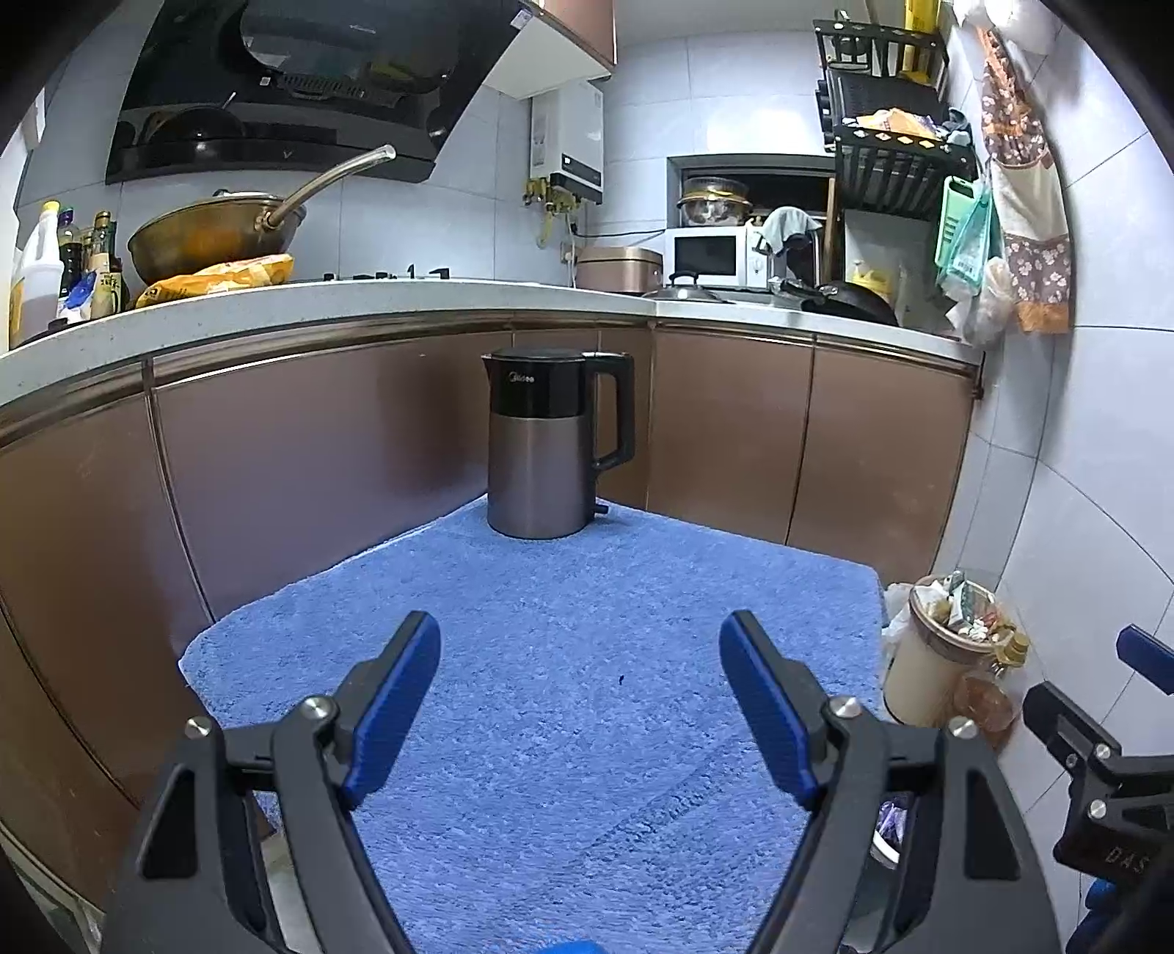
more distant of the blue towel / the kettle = the kettle
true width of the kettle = 19.5 centimeters
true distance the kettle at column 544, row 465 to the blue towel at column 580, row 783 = 39.3 centimeters
